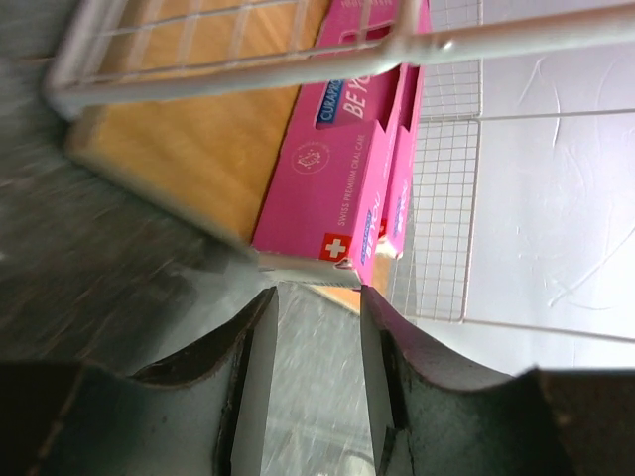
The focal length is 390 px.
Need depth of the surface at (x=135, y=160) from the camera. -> It's 3.7 in away.
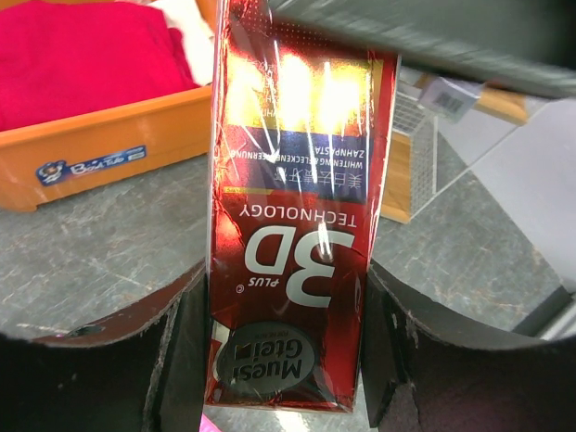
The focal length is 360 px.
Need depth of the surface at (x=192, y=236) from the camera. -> It's 19.7 in away.
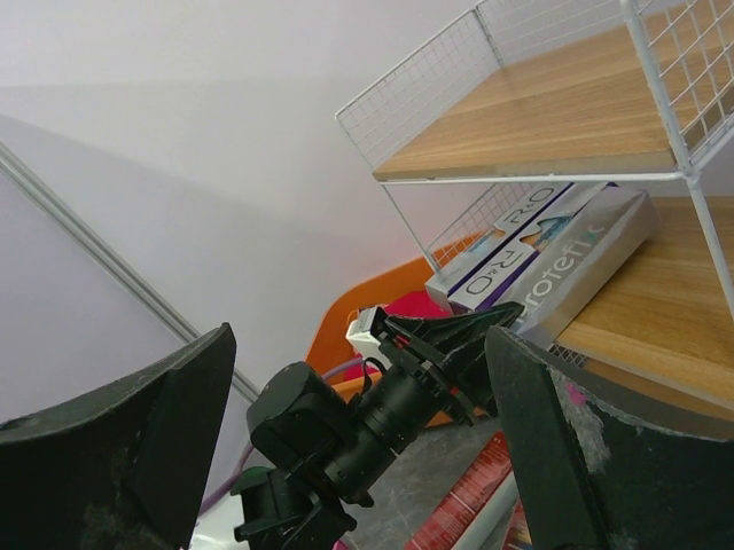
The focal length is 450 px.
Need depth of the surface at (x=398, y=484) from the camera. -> It's 26.6 in away.
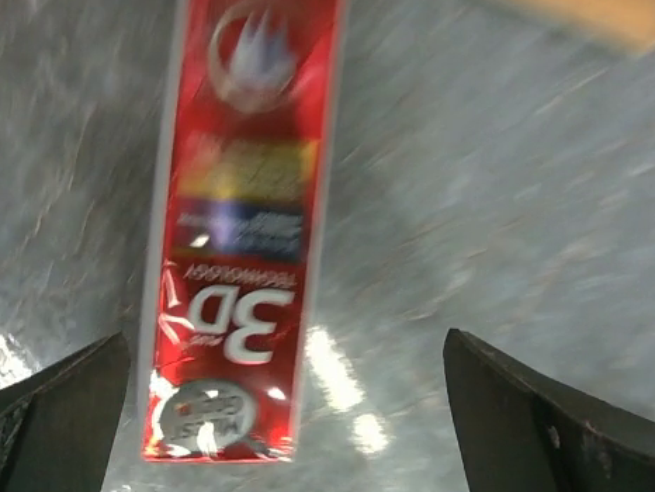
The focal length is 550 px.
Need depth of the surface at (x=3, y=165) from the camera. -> It's 7.8 in away.
